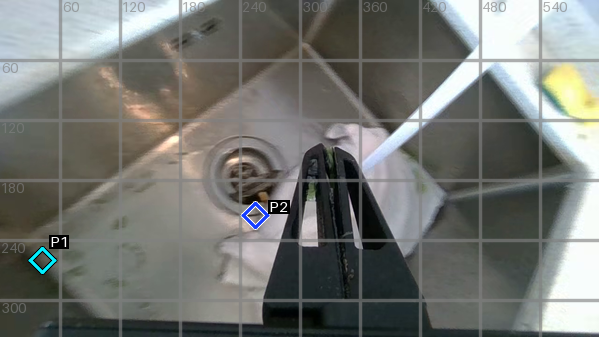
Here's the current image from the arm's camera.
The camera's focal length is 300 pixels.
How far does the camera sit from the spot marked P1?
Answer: Approx. 363 mm
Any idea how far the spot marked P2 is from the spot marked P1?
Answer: Approx. 266 mm
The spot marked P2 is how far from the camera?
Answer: Approx. 450 mm
